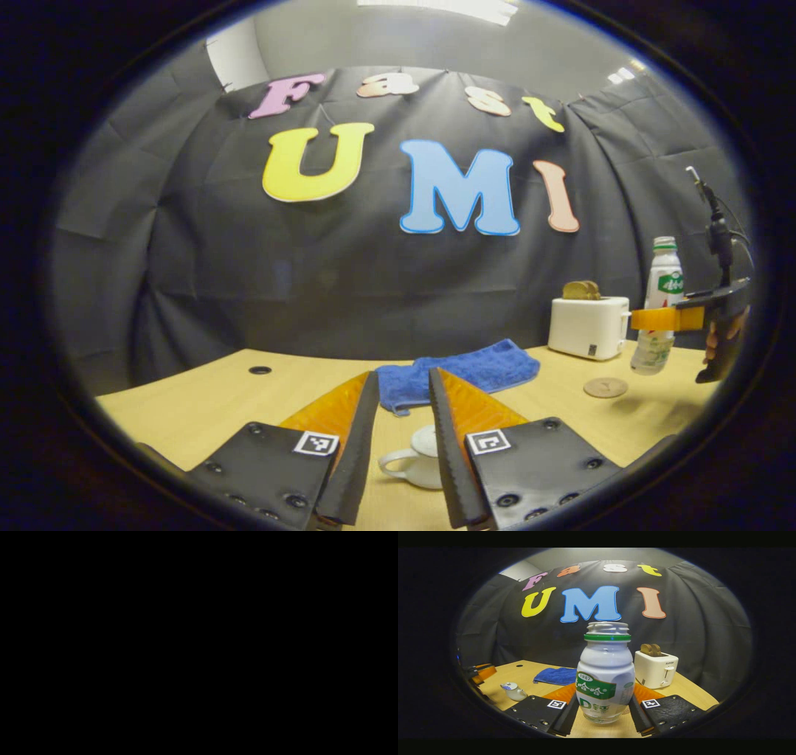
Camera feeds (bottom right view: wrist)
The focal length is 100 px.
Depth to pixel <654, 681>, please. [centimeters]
27.0 centimeters
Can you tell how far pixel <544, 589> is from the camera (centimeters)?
46.4 centimeters
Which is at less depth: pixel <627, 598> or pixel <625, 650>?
pixel <625, 650>
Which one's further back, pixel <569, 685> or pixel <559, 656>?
pixel <559, 656>
